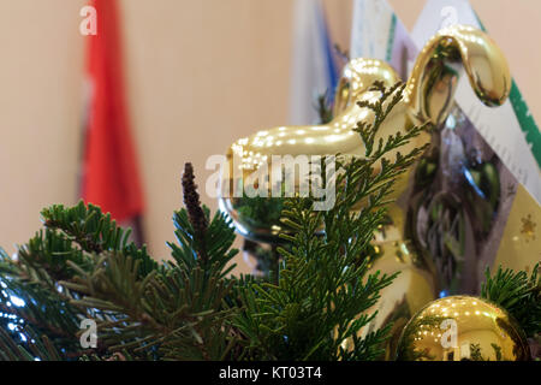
Operator: So is the shiny gold bauble at (462,333) further from the camera than 0.3 m, would you say?
Robot: Yes.
Operator: Check whether the distance from the camera to the gold dog figurine at (345,141) is below 1 m.
Robot: Yes.
Operator: How far does point (265,314) lie from the point of view of this shot? Use m. No need to be exact. Just the number.
Robot: 0.38
Operator: Quick one: depth of point (440,217)? Use m. No need to be exact. Just the number.
Robot: 0.63
Operator: If you measured straight from the gold dog figurine at (345,141) to point (242,211) with a ruler, what would you get? Use m. No need to be exact. Just the number.
Robot: 0.07
Operator: How much distance separates the camera from point (242,211)? Use m. No need to be exact. Just the number.
Robot: 0.50
